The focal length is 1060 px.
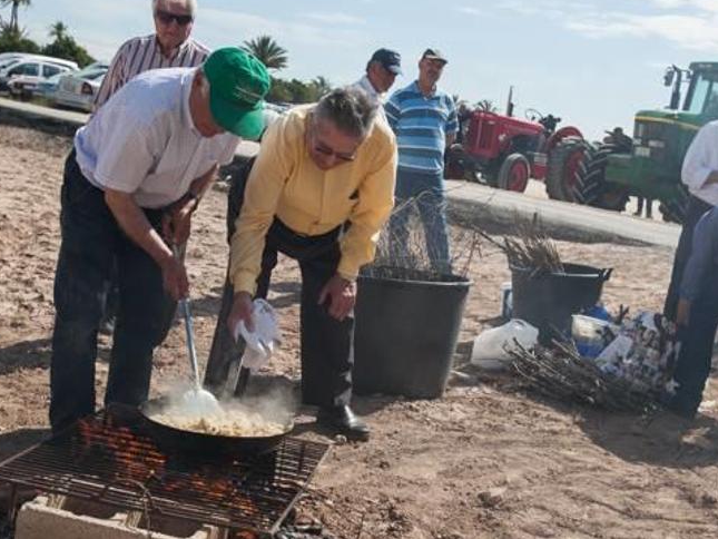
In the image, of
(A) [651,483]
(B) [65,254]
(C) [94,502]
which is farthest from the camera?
(A) [651,483]

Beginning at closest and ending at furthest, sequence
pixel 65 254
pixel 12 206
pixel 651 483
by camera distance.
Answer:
pixel 65 254
pixel 651 483
pixel 12 206

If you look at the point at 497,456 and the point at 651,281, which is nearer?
the point at 497,456

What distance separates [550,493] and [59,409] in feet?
6.69

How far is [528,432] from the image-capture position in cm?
538

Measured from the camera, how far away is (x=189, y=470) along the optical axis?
350cm

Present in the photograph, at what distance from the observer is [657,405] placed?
6010mm

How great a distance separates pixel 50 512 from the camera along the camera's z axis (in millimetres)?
3115

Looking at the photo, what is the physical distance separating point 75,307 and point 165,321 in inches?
18.1

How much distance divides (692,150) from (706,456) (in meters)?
2.59

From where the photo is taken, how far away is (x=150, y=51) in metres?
5.40

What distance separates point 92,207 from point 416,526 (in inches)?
66.9

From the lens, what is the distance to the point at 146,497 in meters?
3.15

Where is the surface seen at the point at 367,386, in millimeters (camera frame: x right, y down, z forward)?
(48, 628, 5693)

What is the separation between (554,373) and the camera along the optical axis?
607cm

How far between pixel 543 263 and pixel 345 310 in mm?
2745

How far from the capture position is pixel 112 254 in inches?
161

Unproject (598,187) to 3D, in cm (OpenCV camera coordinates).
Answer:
(447, -153, 1977)

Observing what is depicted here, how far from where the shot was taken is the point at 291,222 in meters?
4.70

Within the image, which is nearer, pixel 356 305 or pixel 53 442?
pixel 53 442

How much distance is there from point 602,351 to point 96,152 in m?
3.56

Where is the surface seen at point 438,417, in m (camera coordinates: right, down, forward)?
(0.41, 0.76, 5.47)

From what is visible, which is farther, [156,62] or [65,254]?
[156,62]
